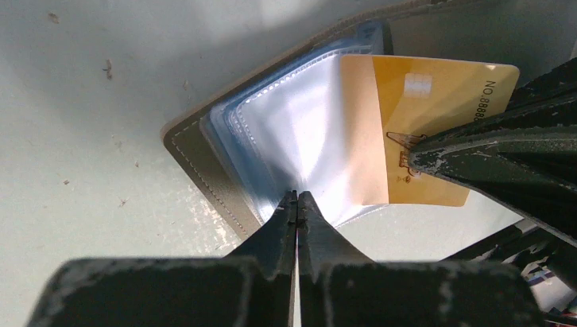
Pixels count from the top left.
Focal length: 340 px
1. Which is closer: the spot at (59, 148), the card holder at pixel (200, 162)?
The spot at (59, 148)
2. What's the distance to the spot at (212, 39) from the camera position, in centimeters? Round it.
10 centimeters
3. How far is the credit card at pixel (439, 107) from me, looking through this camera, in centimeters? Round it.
12 centimeters
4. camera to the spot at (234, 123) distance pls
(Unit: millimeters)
120 millimeters
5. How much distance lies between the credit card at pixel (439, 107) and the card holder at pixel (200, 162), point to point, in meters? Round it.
0.09 meters
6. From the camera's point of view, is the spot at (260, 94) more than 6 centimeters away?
Yes
